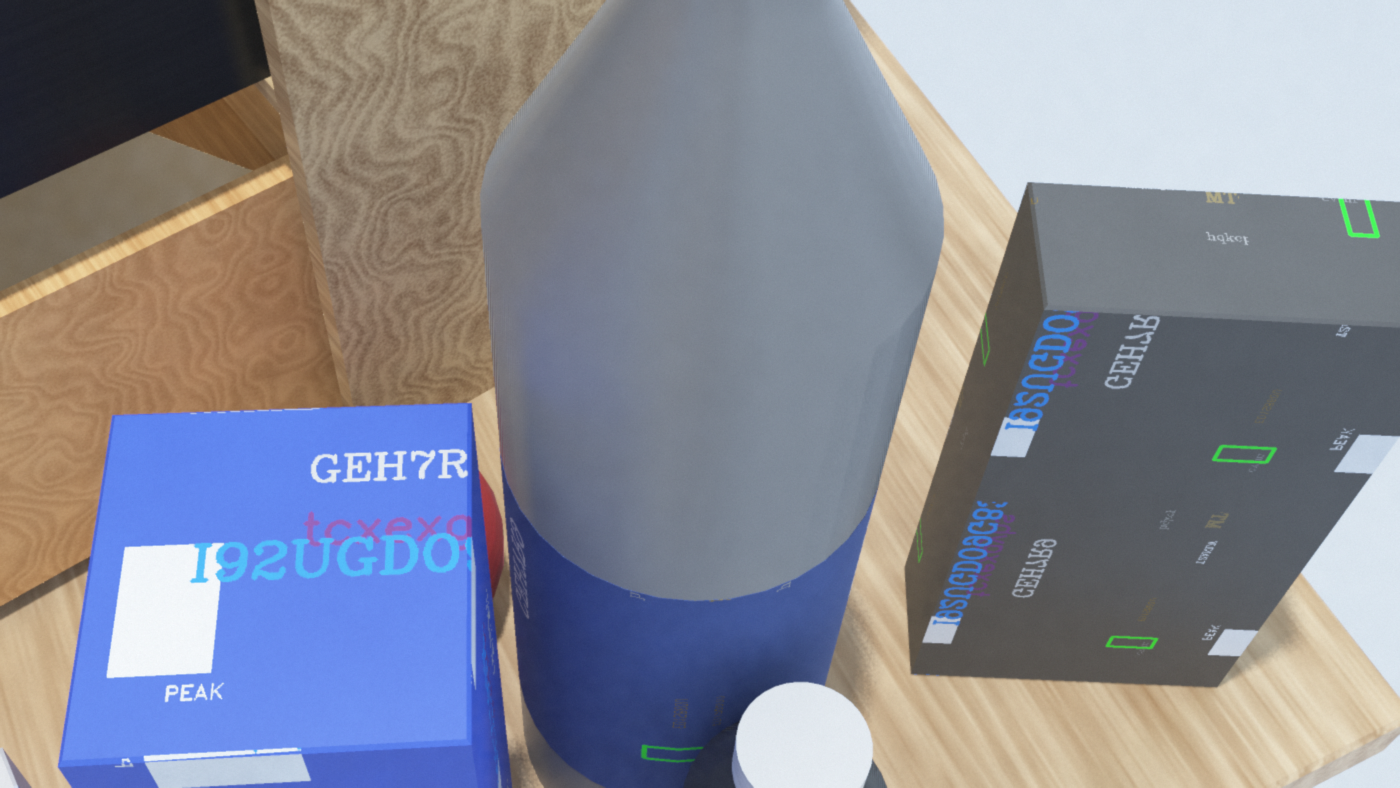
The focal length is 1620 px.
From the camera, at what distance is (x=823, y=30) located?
26.1 cm

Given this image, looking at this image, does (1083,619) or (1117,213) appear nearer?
(1117,213)

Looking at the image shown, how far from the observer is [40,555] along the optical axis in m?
0.492

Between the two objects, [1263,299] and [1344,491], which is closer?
[1263,299]

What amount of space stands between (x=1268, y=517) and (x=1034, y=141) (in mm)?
1348

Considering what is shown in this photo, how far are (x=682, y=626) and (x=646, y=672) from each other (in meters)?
0.026

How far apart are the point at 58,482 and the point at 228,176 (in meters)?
0.140

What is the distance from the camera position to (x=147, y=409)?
1.565ft

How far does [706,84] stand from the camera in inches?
10.15

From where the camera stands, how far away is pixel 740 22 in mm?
251

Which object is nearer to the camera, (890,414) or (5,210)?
(890,414)

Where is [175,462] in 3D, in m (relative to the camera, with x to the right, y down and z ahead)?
(-0.099, 0.013, 0.304)

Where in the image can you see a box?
[1154,431]

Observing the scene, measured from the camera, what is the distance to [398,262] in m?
0.481

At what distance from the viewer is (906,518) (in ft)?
1.777

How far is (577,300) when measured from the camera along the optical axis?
0.924ft

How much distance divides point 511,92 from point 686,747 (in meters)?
0.189

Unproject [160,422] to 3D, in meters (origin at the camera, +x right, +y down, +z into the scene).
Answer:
(-0.103, 0.005, 0.309)
